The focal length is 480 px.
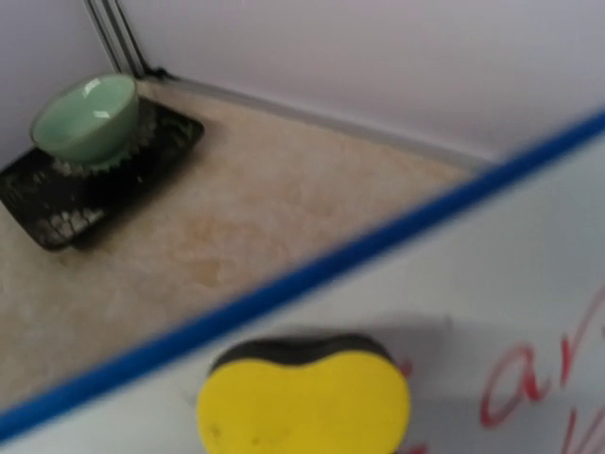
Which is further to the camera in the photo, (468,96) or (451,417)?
(468,96)

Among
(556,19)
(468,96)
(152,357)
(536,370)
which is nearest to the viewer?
(152,357)

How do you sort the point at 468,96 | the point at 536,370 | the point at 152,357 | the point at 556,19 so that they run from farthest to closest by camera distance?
1. the point at 468,96
2. the point at 556,19
3. the point at 536,370
4. the point at 152,357

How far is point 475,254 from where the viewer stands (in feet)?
0.329

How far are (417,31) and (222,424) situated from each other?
37.7cm

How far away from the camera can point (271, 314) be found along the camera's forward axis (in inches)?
3.73

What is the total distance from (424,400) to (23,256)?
0.435 m

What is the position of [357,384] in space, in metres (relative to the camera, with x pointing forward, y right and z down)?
(0.075, 0.010, 0.025)

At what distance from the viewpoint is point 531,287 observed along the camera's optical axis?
10.6 centimetres

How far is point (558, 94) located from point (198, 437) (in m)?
0.361

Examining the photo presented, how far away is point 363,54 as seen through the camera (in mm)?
427

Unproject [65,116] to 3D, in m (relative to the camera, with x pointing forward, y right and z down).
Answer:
(0.480, -0.249, -0.119)

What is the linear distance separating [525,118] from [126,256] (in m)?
0.355

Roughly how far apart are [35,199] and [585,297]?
0.499 m

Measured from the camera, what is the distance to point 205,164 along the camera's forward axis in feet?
1.520

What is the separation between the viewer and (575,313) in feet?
0.365

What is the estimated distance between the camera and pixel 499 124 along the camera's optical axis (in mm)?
390

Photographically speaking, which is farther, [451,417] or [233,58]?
[233,58]

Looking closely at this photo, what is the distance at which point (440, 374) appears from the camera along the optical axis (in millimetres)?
104

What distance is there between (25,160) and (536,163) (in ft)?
1.798

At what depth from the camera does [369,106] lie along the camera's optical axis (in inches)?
18.43

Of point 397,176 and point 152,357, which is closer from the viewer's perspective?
point 152,357

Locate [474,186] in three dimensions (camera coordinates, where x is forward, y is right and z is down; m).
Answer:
(0.100, 0.038, -0.009)
